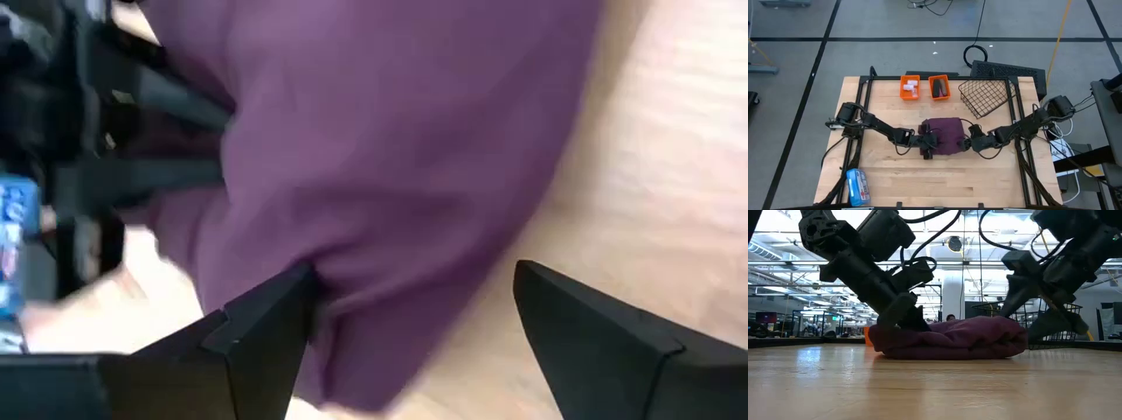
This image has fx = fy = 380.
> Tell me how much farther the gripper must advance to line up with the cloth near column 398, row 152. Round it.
2 centimeters or so.
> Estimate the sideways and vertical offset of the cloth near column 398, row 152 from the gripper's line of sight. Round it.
Adjust 0 centimeters left and 3 centimeters up.
